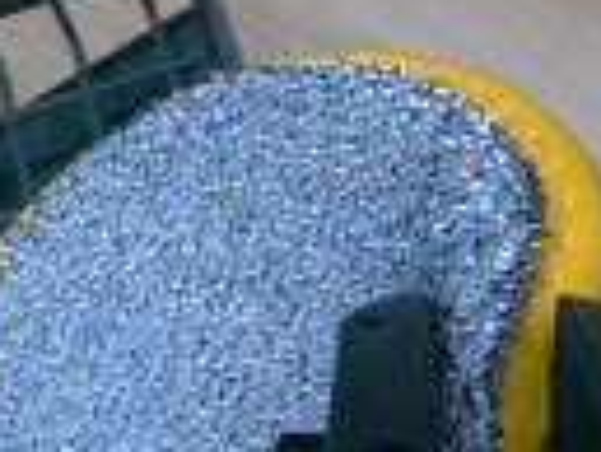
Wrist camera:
What's the camera's distance to the spot at x=11, y=212, in mm? No need to be exact. 267 millimeters.
The spot at x=482, y=417 is how far from the camera, in mm? No need to be exact. 94 millimeters.
Give me the depth of the spot at x=67, y=58. Answer in mm. No need to be exact. 321 millimeters.
Compute the depth of the spot at x=407, y=375 in camera coordinates. Answer in mm. No need to be exact. 87 millimeters.
Work out how far the spot at x=184, y=53 is from the camera's viewpoint. Answer in mm. No need to be exact. 259 millimeters.
